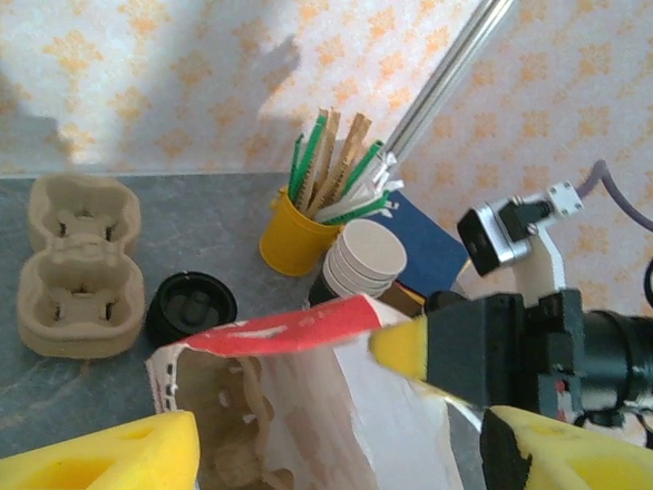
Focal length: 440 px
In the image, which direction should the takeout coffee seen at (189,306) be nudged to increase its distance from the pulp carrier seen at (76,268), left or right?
Right
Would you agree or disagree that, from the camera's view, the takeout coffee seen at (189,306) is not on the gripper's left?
Disagree
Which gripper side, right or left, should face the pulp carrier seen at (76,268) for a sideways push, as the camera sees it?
Left
